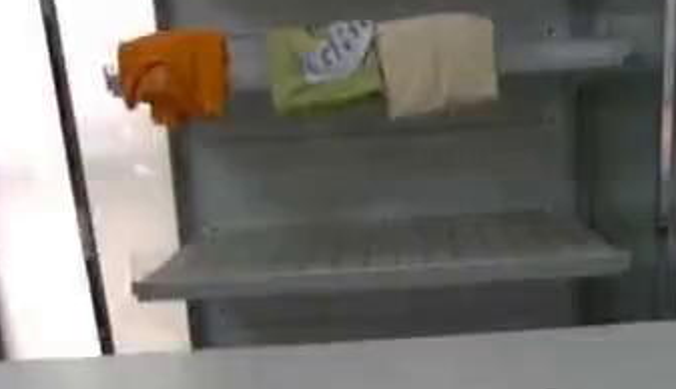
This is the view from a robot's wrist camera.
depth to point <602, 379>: 0.50 m
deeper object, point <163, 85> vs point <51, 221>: Point <51, 221>
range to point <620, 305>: 1.21 m
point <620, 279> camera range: 1.21 m
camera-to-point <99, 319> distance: 1.12 m
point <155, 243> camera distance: 1.82 m
